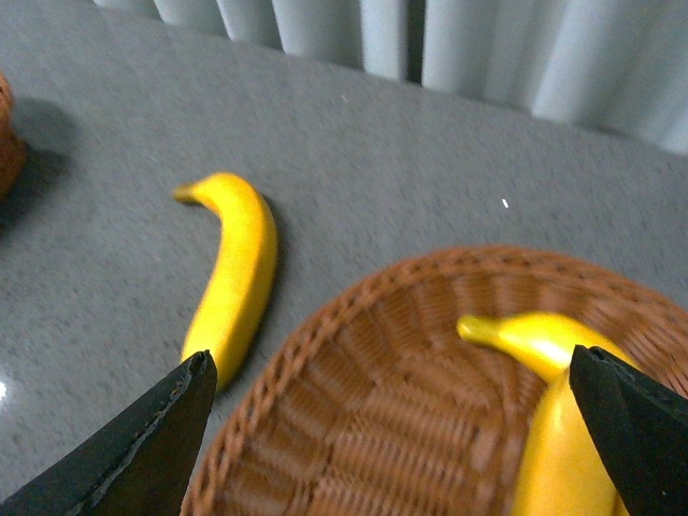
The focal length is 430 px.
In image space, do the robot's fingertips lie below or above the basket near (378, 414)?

Above.

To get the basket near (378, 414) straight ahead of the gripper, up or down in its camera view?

Down.

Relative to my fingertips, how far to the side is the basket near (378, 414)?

1.2 centimeters to the right.

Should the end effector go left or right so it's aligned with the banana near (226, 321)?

Left.

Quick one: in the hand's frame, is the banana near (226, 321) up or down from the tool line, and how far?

10.1 centimeters down.

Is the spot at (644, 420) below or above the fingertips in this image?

Below.

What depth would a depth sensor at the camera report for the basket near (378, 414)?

About 25.8 centimeters.

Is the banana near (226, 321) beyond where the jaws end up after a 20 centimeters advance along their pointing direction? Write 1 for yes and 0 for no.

0

